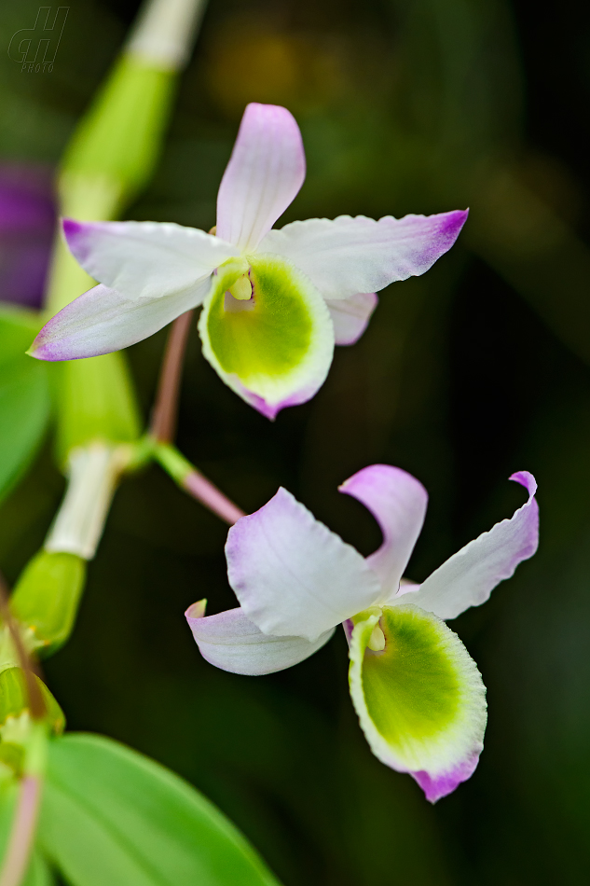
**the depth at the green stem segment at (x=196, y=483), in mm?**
164 mm

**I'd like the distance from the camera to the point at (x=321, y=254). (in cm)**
13.5 cm

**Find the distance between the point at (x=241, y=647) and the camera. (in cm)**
13.1 cm

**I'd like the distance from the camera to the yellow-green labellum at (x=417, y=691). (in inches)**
5.4 in

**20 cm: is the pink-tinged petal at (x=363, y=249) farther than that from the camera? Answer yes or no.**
no

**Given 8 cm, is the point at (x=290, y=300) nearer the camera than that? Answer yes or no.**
no

